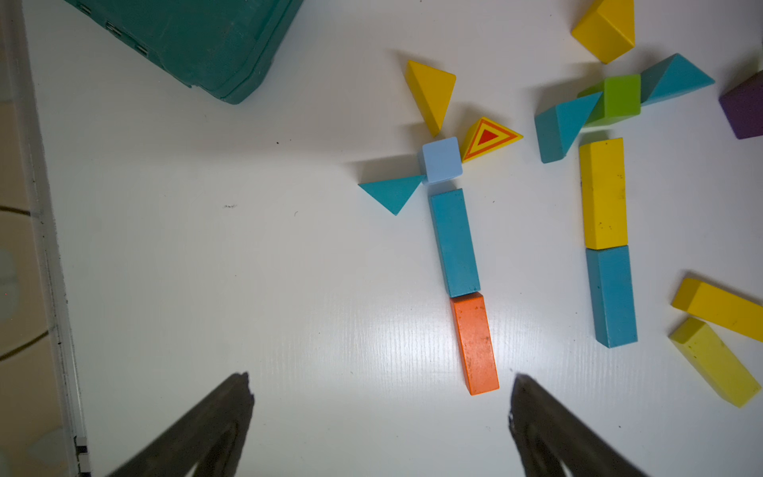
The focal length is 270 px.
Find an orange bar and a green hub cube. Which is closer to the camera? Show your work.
Orange bar: pixel (470, 315), depth ≈ 24.8 cm
Green hub cube: pixel (618, 105), depth ≈ 21.6 cm
Compare the depths: 21.6 < 24.8
Closer to the camera: green hub cube
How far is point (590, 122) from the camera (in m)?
0.228
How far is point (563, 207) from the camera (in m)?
0.254
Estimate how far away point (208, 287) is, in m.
0.258
